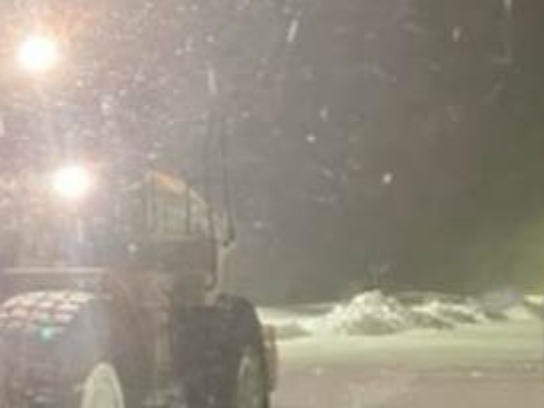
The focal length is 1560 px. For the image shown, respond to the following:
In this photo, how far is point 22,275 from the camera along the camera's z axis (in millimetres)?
9273

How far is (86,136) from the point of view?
33.7ft

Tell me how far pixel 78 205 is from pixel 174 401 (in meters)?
1.77

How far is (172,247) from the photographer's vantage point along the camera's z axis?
11.2 meters

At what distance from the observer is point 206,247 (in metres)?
11.8

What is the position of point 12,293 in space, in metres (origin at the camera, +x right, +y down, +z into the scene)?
(-1.55, 0.54, 9.31)

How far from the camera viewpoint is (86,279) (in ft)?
30.6

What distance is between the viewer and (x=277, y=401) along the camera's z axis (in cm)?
1987

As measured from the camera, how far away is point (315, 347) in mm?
35350

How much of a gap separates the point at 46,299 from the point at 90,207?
61.2 inches

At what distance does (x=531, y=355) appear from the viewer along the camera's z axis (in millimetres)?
32475

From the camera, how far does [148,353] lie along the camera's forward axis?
10049mm

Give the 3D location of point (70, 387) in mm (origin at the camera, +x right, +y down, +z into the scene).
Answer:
(-1049, 964, 8150)

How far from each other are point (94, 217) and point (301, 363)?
61.4ft

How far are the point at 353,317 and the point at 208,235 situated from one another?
3355cm

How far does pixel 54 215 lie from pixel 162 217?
143 centimetres

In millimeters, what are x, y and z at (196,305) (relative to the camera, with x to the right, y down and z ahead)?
(-544, 729, 11272)
